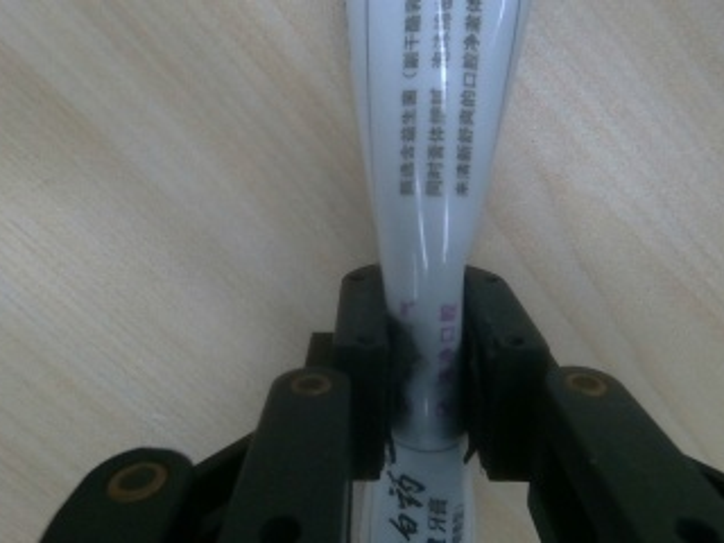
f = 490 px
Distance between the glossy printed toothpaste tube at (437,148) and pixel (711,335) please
9.2 centimeters
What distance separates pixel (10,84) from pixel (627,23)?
12.5 centimeters
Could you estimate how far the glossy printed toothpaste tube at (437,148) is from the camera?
7.1 centimeters
